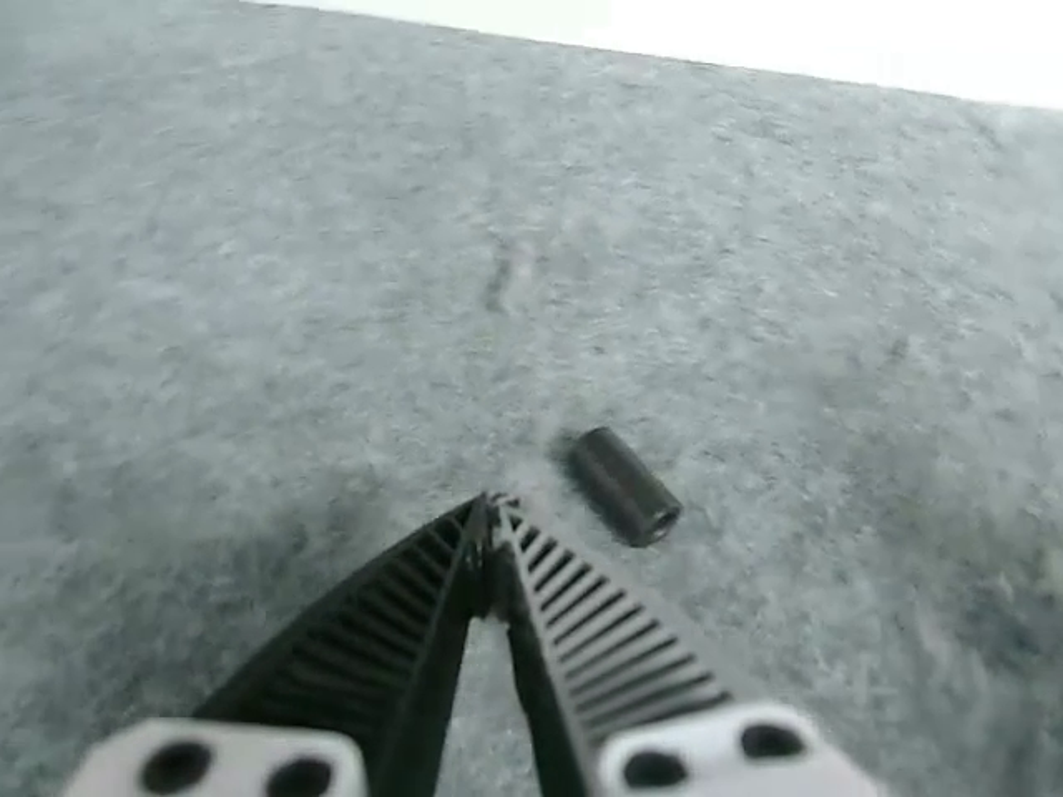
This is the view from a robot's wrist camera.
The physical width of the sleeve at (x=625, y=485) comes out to 1.8 centimetres.
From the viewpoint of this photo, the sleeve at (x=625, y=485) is 21.1 centimetres away.
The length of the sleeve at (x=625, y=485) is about 3.6 centimetres.
